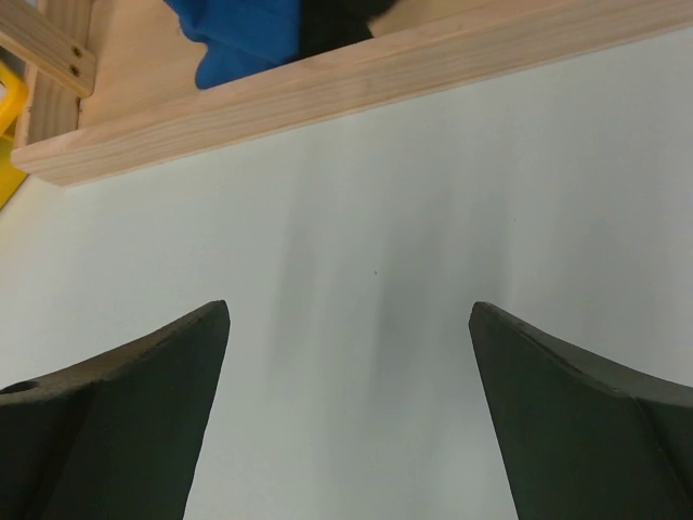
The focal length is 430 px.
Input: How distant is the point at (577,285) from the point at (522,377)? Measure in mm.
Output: About 177 mm.
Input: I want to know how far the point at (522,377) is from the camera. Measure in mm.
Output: About 107 mm.
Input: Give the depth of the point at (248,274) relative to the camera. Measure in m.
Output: About 0.329 m.
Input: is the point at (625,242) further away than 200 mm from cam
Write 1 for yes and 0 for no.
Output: 1
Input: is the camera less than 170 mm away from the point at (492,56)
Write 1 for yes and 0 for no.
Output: 0
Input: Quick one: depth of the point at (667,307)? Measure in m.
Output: About 0.239 m.
